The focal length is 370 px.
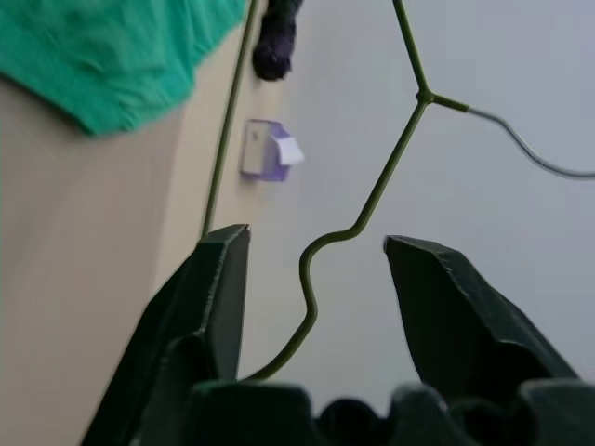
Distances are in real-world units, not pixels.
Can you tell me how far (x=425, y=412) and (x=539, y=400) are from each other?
17 millimetres

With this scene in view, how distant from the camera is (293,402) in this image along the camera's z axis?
55 millimetres

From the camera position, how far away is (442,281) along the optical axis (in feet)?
0.238

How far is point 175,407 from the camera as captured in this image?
0.210ft

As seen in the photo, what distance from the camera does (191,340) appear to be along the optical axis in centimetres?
6.2

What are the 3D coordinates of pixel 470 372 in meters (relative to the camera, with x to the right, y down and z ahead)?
(0.032, 0.027, 0.066)

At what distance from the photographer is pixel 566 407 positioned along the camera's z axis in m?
0.054

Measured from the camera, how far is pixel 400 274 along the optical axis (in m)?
0.094

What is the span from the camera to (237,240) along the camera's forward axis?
0.277ft

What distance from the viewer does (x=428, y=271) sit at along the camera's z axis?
79mm

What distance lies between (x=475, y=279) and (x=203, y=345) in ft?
0.171

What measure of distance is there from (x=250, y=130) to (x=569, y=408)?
521 mm

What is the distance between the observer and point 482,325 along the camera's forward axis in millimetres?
62

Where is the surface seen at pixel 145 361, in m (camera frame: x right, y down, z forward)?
(-0.025, 0.024, 0.062)

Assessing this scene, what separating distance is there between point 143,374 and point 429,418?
4.7 cm

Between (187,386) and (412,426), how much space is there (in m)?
0.038

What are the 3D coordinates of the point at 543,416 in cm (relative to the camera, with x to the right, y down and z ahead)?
(3.7, 2.9, 5.3)
